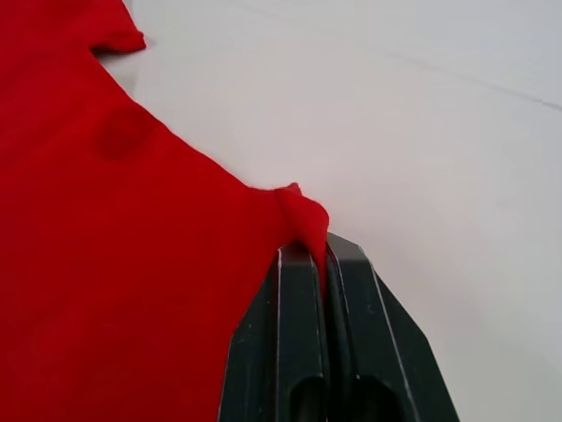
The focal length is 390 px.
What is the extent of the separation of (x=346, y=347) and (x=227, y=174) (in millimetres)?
93

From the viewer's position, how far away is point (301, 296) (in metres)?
0.064

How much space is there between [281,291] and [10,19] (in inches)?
10.75

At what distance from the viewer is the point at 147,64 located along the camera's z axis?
0.235m

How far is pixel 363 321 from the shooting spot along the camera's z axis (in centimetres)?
6.1

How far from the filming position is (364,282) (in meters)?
0.066

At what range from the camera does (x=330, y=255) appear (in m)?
0.075

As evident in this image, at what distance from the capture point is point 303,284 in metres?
0.067

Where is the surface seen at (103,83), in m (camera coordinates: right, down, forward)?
(-0.092, -0.066, 0.200)

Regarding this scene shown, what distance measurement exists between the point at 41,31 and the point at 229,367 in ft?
0.840

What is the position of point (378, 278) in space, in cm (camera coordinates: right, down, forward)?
(1.7, 1.2, 6.7)

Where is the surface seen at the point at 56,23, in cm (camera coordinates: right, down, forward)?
(-13.7, -11.5, 23.6)

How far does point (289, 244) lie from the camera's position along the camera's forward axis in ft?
0.258

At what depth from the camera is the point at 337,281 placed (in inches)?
2.66

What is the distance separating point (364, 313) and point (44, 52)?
0.787 ft

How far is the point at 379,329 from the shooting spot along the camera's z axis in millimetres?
60
